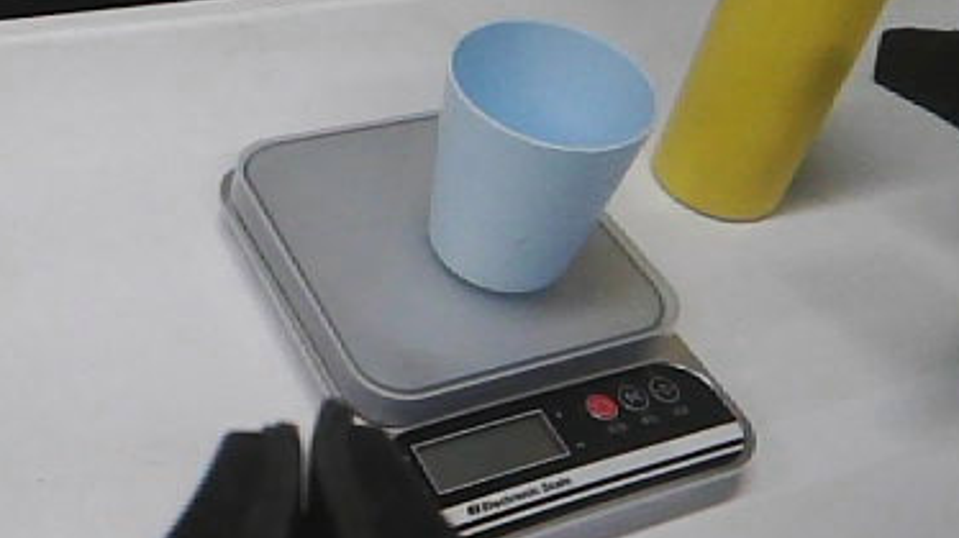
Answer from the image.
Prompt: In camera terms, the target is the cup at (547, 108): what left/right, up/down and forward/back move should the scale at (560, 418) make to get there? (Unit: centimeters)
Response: left 0.1 cm, up 11.5 cm, forward 2.0 cm

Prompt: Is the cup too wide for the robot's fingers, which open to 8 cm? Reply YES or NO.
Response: NO

